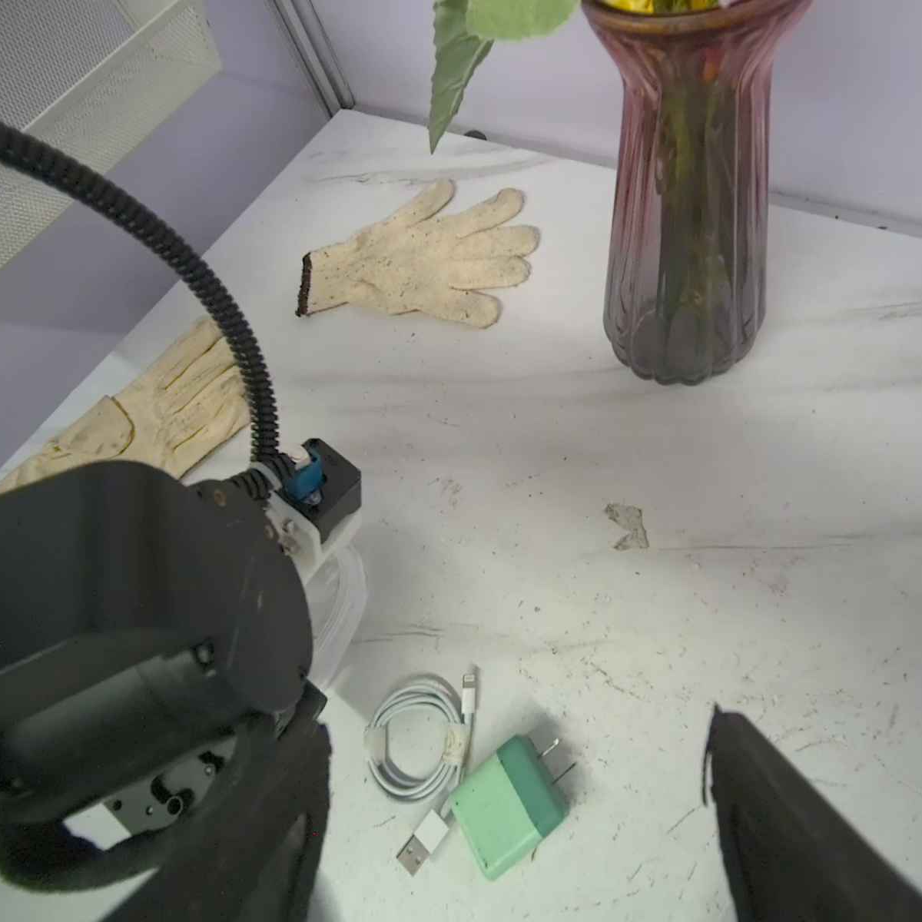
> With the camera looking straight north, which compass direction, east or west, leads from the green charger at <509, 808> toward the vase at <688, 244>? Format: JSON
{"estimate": "east"}
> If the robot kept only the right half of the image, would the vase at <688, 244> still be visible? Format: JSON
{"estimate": "yes"}
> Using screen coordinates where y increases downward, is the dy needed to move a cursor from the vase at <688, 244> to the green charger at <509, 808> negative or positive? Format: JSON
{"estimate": "positive"}
